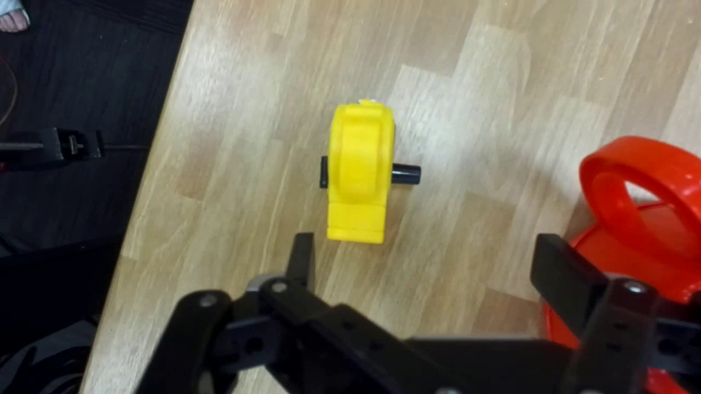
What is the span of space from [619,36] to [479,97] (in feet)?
0.244

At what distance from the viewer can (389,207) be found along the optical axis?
8.64 inches

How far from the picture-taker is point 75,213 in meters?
1.077

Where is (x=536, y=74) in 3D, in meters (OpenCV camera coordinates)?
(0.096, -0.064, 0.208)

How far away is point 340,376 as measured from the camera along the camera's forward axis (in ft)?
0.288

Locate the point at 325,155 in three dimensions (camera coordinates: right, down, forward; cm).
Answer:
(-1.4, -2.4, 22.0)

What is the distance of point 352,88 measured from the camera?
216mm

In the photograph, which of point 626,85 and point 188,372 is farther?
point 626,85

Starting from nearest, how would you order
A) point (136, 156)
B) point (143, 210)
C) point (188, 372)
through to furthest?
point (188, 372) → point (143, 210) → point (136, 156)

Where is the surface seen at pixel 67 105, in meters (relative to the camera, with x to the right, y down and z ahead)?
(-0.761, -0.251, 1.077)

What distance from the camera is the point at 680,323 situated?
0.361 ft

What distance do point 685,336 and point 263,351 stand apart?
118 millimetres

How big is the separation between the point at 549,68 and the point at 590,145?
4.5 centimetres

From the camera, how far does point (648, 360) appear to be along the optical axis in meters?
0.081

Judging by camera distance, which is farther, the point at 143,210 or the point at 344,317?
the point at 143,210

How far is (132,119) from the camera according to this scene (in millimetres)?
1065

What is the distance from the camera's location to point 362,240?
187mm

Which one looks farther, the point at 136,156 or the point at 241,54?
the point at 136,156

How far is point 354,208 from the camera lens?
0.185 m

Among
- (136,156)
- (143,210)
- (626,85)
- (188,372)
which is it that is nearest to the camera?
(188,372)

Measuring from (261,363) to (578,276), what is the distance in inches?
4.02

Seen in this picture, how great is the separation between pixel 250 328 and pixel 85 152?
0.284 m

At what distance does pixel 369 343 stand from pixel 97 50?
125.6 centimetres
